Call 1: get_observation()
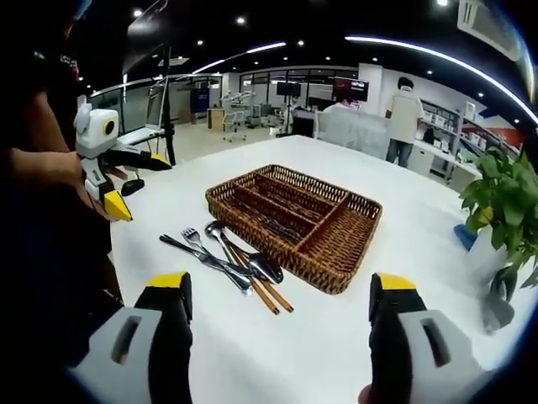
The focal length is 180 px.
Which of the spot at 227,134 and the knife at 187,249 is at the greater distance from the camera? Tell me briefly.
The spot at 227,134 is more distant.
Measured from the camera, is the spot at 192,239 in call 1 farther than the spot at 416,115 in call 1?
no
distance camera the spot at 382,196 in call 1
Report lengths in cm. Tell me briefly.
Close to 53.9 centimeters.
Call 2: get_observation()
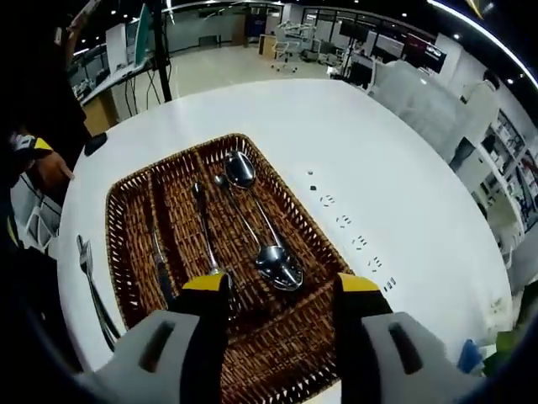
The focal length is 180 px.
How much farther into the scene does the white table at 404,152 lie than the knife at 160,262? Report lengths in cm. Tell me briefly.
Roughly 22.5 centimeters farther from the camera.
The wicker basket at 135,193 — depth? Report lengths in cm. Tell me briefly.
I'd say 22.8 centimeters.
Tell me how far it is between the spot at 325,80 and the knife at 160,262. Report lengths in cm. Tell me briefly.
Straight line: 85.7 centimeters.
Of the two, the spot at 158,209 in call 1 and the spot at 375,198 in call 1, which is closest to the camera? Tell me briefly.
The spot at 158,209 in call 1 is closest.
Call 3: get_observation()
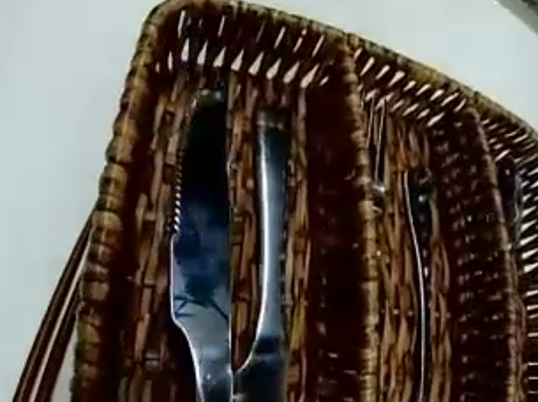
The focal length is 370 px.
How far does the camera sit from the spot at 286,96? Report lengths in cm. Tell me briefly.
It's about 19.1 centimeters away.
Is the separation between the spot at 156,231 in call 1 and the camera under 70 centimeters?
yes
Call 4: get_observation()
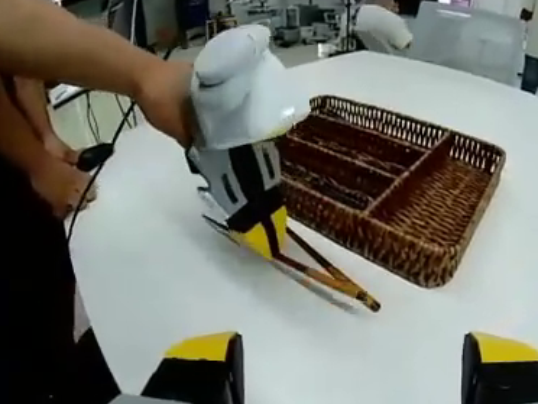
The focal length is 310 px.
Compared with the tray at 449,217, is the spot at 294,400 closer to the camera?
yes
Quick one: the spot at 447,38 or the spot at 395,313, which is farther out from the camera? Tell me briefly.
I think the spot at 447,38.
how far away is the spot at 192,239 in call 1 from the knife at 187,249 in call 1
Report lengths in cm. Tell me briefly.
It comes to 2.9 centimeters.
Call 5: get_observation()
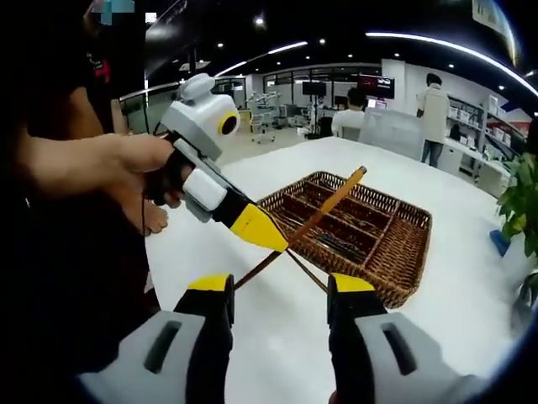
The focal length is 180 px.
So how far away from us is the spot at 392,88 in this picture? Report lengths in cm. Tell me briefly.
About 173.1 centimeters from the camera.
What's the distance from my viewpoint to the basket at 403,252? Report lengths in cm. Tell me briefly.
The basket at 403,252 sits about 28.4 centimeters away.
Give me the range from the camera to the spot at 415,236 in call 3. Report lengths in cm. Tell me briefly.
It's roughly 18.6 centimeters from the lens.
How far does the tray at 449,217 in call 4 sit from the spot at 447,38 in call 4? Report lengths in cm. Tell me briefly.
Roughly 93.6 centimeters in a straight line.
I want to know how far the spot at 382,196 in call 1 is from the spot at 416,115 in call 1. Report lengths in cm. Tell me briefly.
The distance is about 183.4 centimeters.
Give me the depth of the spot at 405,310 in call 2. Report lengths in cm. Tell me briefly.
About 17.4 centimeters from the camera.
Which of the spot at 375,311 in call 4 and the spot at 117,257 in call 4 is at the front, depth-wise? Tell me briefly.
The spot at 375,311 in call 4 is closer.
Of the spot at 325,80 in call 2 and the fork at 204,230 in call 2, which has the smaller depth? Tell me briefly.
Going with the fork at 204,230 in call 2.
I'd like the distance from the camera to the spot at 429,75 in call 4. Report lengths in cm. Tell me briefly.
Roughly 79.9 centimeters from the viewpoint.
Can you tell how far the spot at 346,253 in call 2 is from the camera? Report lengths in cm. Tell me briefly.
Estimated at 22.6 centimeters.
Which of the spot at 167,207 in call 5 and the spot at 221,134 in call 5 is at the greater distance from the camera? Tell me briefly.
Looks like the spot at 167,207 in call 5.
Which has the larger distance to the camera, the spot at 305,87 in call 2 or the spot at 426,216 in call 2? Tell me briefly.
The spot at 305,87 in call 2 is the farther one.
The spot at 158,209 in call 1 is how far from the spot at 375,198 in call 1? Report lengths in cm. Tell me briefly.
About 66.0 centimeters.
